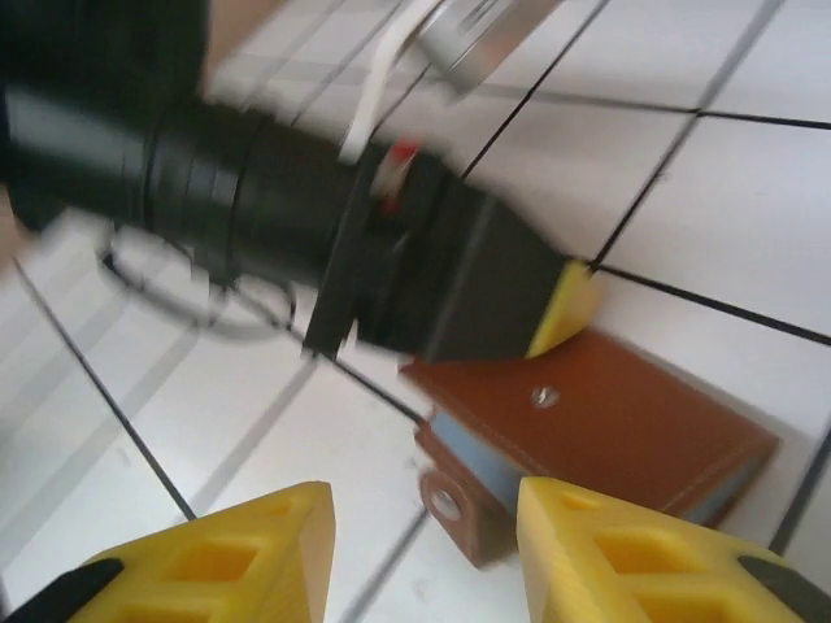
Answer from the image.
Measured along the approach axis, the fingertips are short of the bluish credit card near (500, 461) by 2 in.
The forward offset of the card holder near (623, 422) from the gripper's fingertips along the gripper's pointing direction is 2 in.
Relative to the end effector, the card holder near (623, 422) falls on the right.
The side of the gripper that the bluish credit card near (500, 461) is on is the right.
